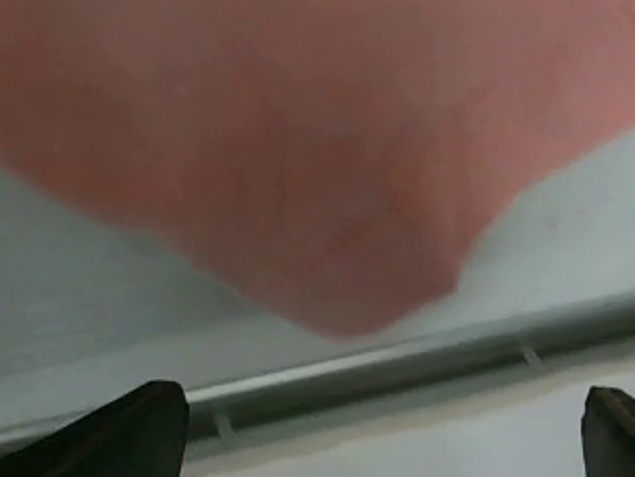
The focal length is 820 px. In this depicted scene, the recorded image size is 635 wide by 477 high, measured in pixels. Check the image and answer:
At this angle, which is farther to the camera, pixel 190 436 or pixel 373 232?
pixel 190 436

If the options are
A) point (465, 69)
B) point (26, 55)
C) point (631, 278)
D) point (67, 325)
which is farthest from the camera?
point (631, 278)

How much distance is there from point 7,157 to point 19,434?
0.080 m

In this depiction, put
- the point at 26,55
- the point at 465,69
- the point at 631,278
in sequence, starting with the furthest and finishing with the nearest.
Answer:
the point at 631,278 > the point at 465,69 > the point at 26,55

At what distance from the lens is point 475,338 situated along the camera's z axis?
8.20 inches

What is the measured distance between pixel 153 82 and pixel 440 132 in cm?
5.0

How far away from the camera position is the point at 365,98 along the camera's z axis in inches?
5.31

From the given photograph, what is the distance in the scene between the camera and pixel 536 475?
28.3 cm

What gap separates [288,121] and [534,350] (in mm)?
124

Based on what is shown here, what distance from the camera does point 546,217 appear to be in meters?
0.173

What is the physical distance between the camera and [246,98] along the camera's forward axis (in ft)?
0.423

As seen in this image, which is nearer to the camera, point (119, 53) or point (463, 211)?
point (119, 53)

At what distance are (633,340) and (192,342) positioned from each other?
0.134m

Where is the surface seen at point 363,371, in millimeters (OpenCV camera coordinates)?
(12, 34, 208)

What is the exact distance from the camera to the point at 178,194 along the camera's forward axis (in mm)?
140

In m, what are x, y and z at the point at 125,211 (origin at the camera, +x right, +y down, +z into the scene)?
(-0.031, -0.004, 0.140)

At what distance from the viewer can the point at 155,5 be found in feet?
0.372

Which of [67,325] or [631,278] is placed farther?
[631,278]

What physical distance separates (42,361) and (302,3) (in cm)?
8.9

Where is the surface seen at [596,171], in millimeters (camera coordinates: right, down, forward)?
(58, -14, 166)

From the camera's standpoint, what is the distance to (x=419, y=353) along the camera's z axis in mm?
206

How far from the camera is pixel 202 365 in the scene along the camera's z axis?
0.181 meters

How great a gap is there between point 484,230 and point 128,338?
0.076 metres
